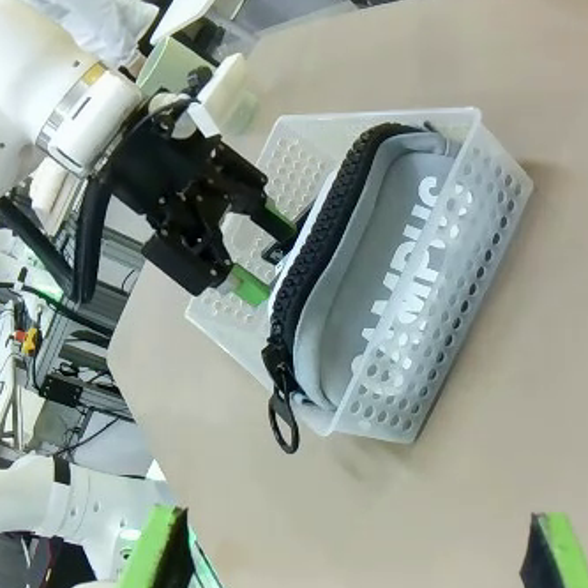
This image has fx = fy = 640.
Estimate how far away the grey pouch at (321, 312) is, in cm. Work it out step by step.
Actual span ~ 21.3 cm
Endpoints: (270, 421), (408, 127)
Span in pixels = sqrt((408 - 270)**2 + (421 - 127)**2) = 325 px
Distance from the camera = focal length * actual span / span in pixels = 640 * 21.3 / 325 = 41.9 cm
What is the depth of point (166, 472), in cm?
68.9
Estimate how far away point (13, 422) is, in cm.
225.5
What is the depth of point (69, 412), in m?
2.553
